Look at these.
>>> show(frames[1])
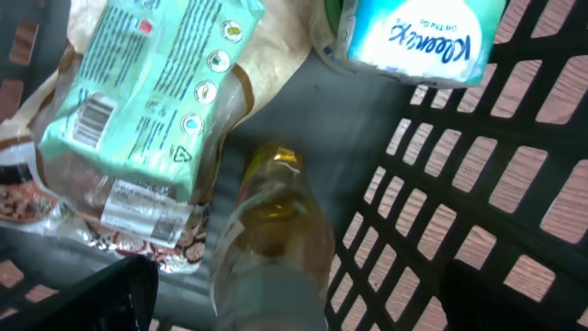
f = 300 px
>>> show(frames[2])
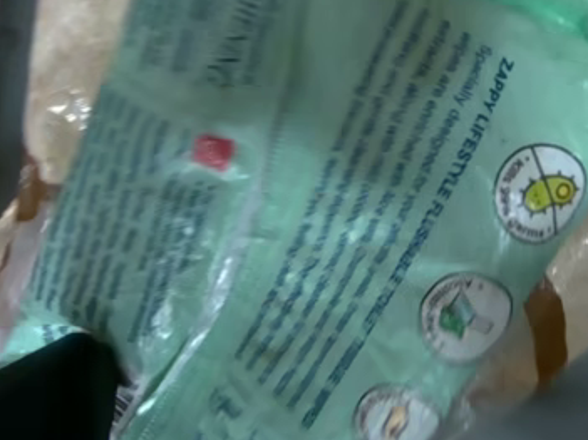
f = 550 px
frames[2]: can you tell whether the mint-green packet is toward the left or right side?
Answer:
right
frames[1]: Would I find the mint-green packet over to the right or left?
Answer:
left
